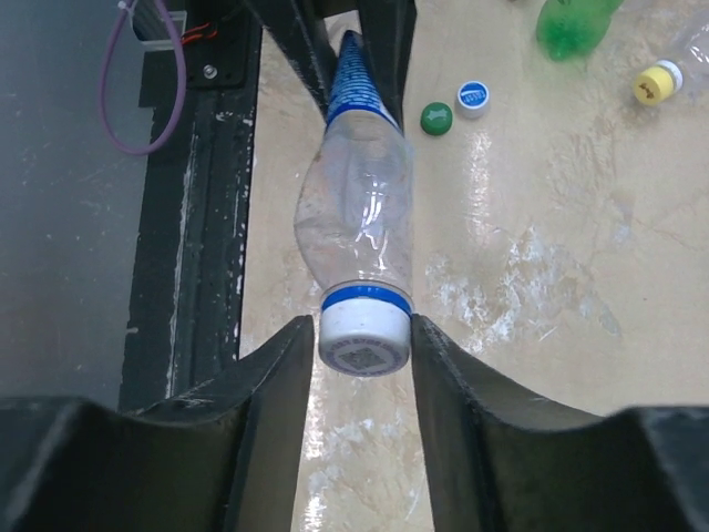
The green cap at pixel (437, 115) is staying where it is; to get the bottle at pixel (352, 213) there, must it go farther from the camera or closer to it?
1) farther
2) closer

1)

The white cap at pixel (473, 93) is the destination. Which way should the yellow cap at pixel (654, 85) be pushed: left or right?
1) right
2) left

2)

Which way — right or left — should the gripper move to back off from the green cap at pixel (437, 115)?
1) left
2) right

1)

